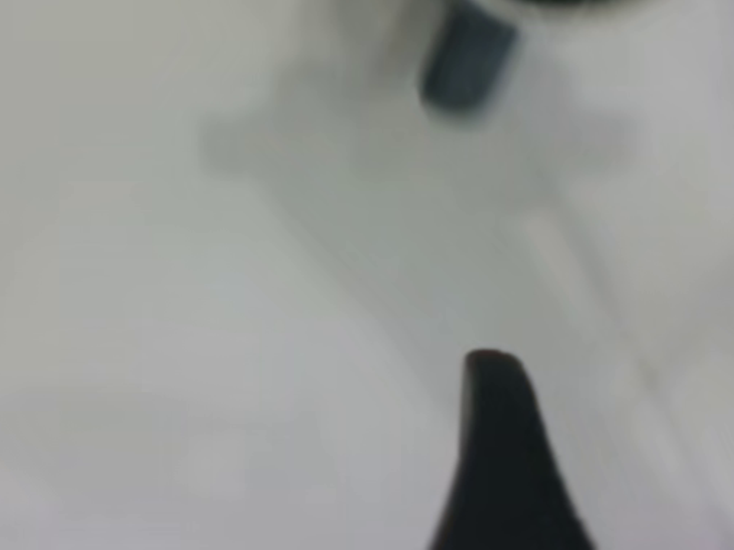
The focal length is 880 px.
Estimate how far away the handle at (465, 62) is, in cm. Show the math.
Real size ~ 2.2 cm
Endpoints: (435, 50), (498, 77)
Apparent size = sqrt((498 - 435)**2 + (77 - 50)**2) = 69 px
Depth = focal length * real size / apparent size = 880 * 2.2 / 69 = 28.1 cm
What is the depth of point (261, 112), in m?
0.35
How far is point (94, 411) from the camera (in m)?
0.40
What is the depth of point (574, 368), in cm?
38.2
